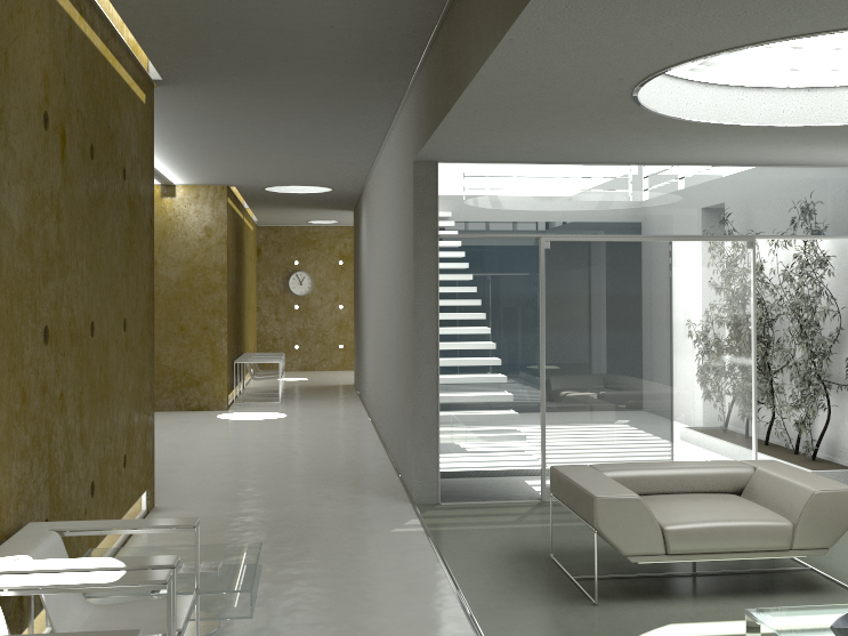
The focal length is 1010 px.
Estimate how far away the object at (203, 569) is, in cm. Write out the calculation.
Endpoints: (179, 567), (221, 566)
True span ≈ 20.4 cm
Span in pixels = √((221 − 179)² + (567 − 566)²) = 42 px
Depth = focal length × true span ÷ span in pixels = 1010 × 20.4 ÷ 42 = 490.6 cm
